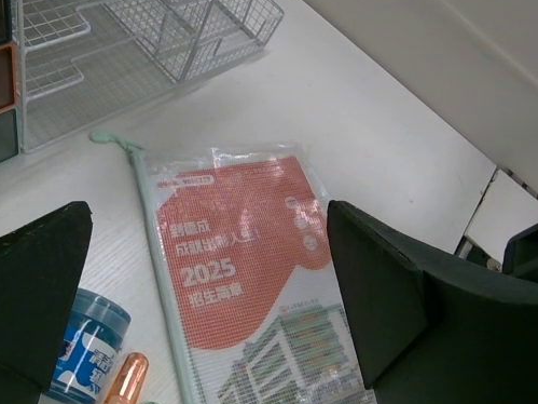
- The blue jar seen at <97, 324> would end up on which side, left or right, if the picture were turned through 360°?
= left
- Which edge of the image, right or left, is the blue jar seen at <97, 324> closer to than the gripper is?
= left
